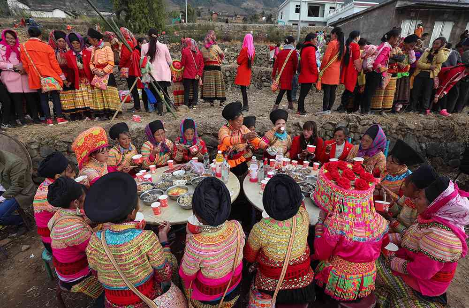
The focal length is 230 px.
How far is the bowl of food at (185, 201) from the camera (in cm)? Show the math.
Opposite edges: (186, 193), (185, 209)
Real span ≈ 19.6 cm
Span in pixels = √((186 - 185)² + (209 - 193)²) = 16 px
Depth = focal length × real span / span in pixels = 230 × 19.6 / 16 = 281.8 cm
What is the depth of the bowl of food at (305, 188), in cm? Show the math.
Opposite edges: (298, 185), (315, 185)
Real span ≈ 21.4 cm
Span in pixels = 315 - 298 = 17 px
Depth = focal length × real span / span in pixels = 230 × 21.4 / 17 = 289.5 cm
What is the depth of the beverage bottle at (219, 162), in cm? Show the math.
Opposite edges: (220, 150), (216, 177)
Real span ≈ 38.7 cm
Span in pixels = √((220 - 216)² + (177 - 150)²) = 27 px
Depth = focal length × real span / span in pixels = 230 × 38.7 / 27 = 329.7 cm
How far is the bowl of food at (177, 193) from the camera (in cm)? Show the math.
Opposite edges: (169, 197), (186, 186)
Real span ≈ 26.5 cm
Span in pixels = √((186 - 169)² + (197 - 186)²) = 20 px
Depth = focal length × real span / span in pixels = 230 × 26.5 / 20 = 304.8 cm
